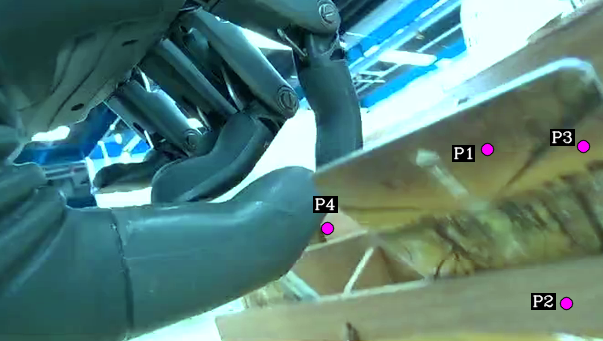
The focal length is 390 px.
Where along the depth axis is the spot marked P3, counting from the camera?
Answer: 6 centimeters
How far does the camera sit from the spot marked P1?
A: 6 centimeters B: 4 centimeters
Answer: A: 6 centimeters
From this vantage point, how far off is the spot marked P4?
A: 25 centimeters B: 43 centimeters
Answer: A: 25 centimeters
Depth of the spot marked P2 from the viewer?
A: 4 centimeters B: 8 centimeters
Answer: B: 8 centimeters
